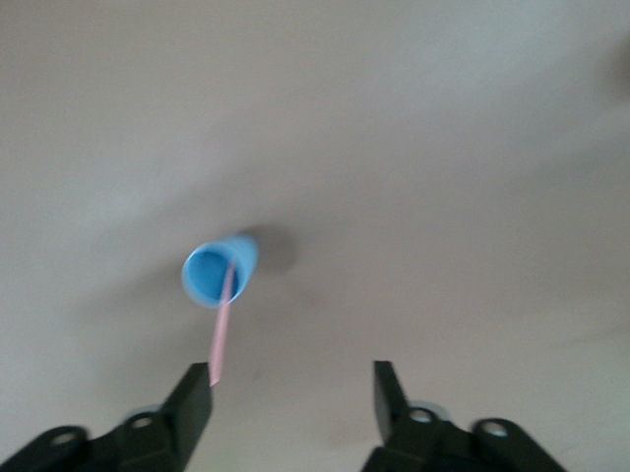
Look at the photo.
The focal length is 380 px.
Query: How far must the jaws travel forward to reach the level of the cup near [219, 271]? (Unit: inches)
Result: 15.0
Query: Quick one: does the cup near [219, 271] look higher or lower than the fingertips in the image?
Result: higher
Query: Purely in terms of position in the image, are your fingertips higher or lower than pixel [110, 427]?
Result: higher
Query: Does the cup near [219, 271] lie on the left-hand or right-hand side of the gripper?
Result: left
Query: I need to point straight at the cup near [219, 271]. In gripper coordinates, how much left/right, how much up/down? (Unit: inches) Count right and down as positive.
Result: [-5.0, 1.3]
